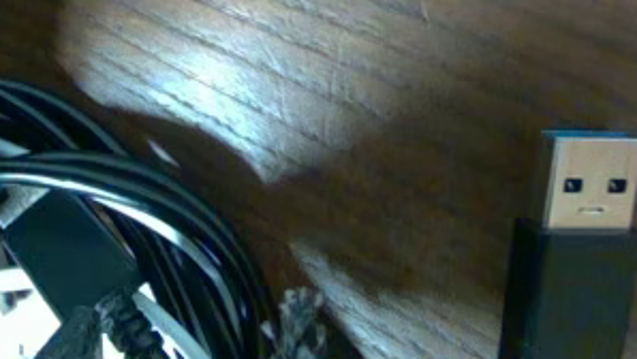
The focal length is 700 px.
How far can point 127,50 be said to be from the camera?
0.109 m

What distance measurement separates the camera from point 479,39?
0.332 ft

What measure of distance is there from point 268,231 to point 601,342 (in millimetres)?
47

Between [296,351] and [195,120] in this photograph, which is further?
[195,120]

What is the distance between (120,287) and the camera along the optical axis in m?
0.106

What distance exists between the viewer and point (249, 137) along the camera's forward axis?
10.9cm

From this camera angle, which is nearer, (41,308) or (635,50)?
(635,50)

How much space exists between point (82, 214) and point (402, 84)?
5.3cm

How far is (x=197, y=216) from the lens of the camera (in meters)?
0.105

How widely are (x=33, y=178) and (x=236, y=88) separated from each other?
0.113ft

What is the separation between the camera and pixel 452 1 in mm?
101

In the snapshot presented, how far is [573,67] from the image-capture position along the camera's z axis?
0.101 metres

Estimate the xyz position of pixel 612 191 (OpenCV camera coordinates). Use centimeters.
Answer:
(3.6, 0.1, 9.7)

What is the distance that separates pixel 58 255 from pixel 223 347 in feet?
0.097

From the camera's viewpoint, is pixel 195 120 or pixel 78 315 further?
pixel 195 120

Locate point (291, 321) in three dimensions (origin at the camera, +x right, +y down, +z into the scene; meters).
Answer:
(-0.004, 0.018, 0.089)

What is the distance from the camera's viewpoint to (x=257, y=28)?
105 mm

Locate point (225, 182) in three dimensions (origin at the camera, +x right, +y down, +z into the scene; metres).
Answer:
(-0.015, 0.001, 0.112)

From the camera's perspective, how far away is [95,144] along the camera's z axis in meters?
0.109

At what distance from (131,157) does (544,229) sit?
0.060 m
